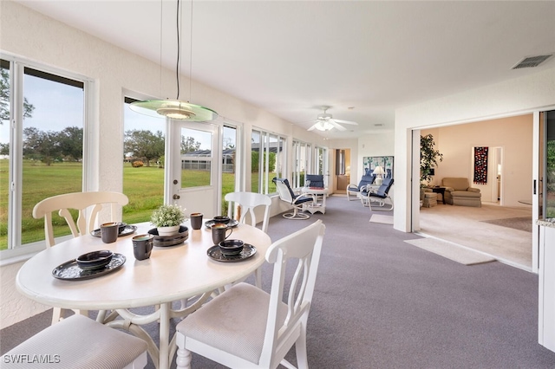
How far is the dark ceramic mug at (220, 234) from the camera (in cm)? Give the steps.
Edge pixels: (210, 230), (233, 230)
True size ≈ 12.9 cm
Size in the image = 233 - 210 = 23 px
Focal length ≈ 240 px
Distance from the camera = focal length * true size / size in the image = 240 * 12.9 / 23 = 134.6 cm
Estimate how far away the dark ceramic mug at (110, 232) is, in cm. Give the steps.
Edge pixels: (109, 222), (109, 243)
True size ≈ 12.2 cm
Size in the image = 243 - 222 = 21 px
Distance from the camera = focal length * true size / size in the image = 240 * 12.2 / 21 = 139.4 cm
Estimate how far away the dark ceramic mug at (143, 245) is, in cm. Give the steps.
Edge pixels: (142, 234), (142, 260)
True size ≈ 12.8 cm
Size in the image = 260 - 234 = 26 px
Distance from the camera = focal length * true size / size in the image = 240 * 12.8 / 26 = 118.2 cm
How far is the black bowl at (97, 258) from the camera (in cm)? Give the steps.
Edge pixels: (76, 261), (113, 255)
True size ≈ 16.7 cm
Size in the image = sqrt((113 - 76)^2 + (261 - 255)^2) = 37 px
Distance from the camera = focal length * true size / size in the image = 240 * 16.7 / 37 = 108.3 cm
